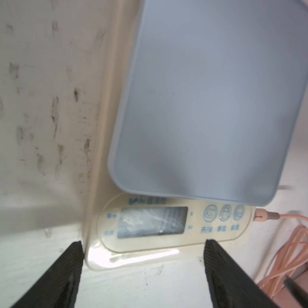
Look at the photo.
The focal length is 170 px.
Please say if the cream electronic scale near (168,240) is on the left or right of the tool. right
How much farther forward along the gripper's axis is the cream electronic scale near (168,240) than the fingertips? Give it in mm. ~14 mm
